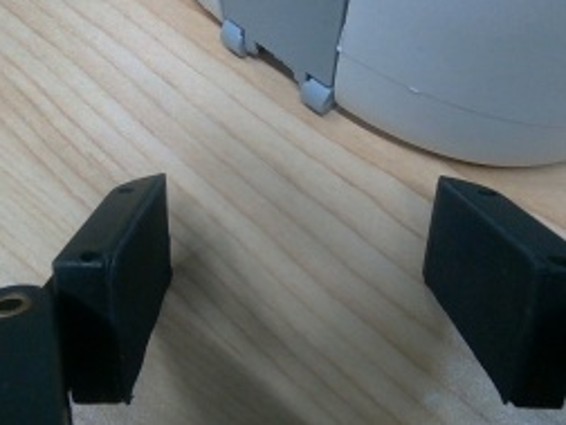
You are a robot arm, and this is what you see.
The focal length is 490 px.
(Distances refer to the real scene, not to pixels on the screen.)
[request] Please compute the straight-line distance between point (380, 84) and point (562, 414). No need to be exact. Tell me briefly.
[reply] Roughly 0.07 metres in a straight line.
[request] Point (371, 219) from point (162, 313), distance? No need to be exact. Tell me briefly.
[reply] Looks like 0.05 metres.
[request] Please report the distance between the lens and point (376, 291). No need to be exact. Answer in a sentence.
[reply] The camera is 0.11 metres from point (376, 291).
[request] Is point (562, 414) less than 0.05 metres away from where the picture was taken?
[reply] No.
